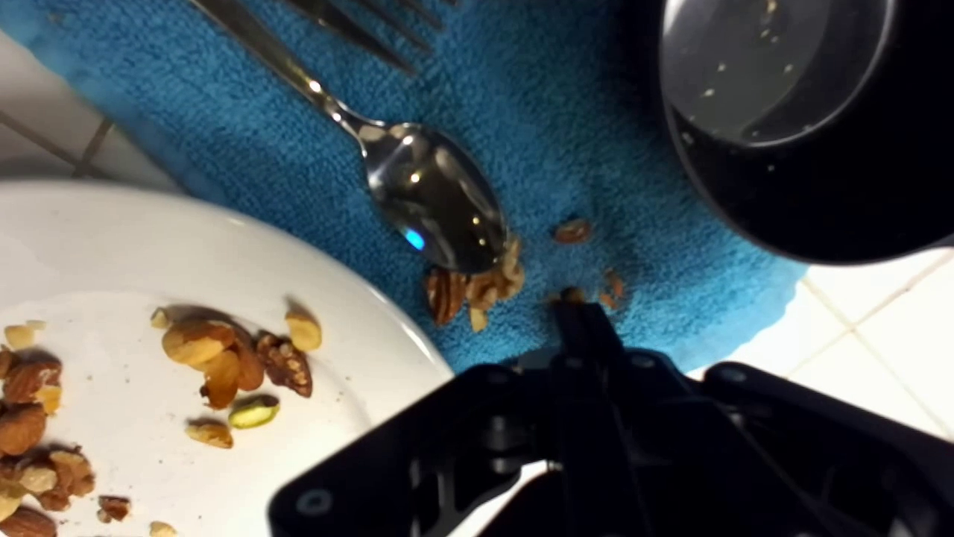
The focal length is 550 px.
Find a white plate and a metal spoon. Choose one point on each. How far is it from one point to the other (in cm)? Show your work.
White plate: pixel (114, 252), depth ≈ 14.4 cm
Metal spoon: pixel (432, 192), depth ≈ 15.1 cm
Gap in the image plane ≈ 8.5 cm
Depth gap = 15.1 - 14.4 = 0.7 cm
Distance = √(gap in the image plane² + depth gap²) = √(8.5² + 0.7²) = 8.5 cm
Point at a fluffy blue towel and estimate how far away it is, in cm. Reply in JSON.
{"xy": [528, 88], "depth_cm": 14.3}
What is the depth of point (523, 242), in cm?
16.5
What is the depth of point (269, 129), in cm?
14.4
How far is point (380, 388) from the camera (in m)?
0.17
